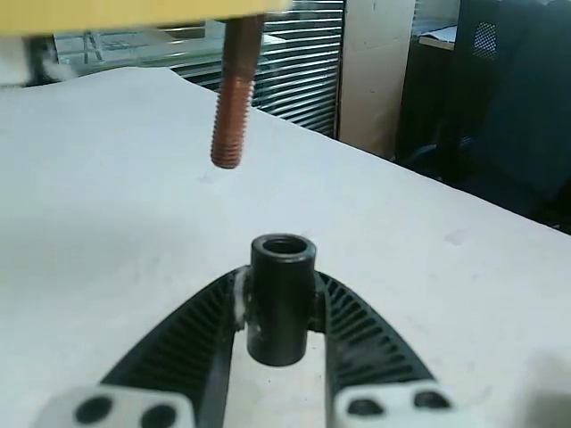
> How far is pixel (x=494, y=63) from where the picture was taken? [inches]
approx. 19in
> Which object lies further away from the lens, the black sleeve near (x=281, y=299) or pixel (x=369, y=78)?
pixel (x=369, y=78)
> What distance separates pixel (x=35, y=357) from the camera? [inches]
approx. 9in
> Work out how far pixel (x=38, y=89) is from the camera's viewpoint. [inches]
approx. 22in
